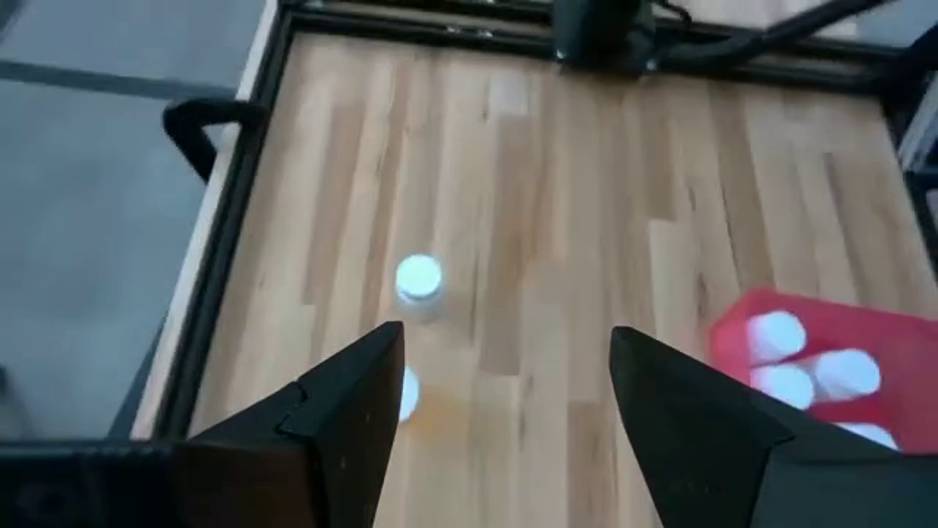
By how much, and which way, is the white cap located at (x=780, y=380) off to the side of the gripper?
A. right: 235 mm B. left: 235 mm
A. right: 235 mm
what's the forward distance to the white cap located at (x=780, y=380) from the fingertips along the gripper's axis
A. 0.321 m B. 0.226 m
B. 0.226 m
